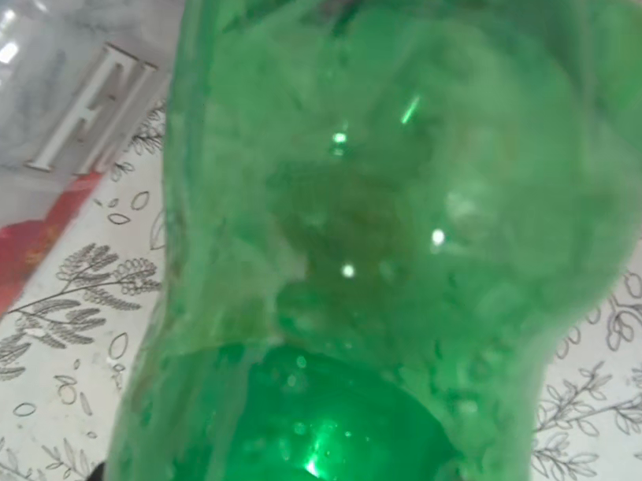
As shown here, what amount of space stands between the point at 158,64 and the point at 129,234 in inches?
2.14

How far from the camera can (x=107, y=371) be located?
0.16 meters

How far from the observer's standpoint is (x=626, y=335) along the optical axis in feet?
0.46

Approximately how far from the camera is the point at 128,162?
0.15 meters

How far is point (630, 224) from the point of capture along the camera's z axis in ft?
0.45

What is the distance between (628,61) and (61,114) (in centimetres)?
13.3

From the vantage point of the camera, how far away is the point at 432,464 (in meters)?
0.06

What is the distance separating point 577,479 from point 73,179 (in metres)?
0.15

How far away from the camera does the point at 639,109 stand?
0.13m

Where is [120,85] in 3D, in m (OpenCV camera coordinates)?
(-0.046, -0.033, 0.115)

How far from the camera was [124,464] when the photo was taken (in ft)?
0.23

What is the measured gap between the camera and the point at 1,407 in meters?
0.17

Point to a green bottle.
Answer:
(394, 224)

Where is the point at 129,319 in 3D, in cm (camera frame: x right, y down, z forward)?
(-5.9, 2.2, 15.9)
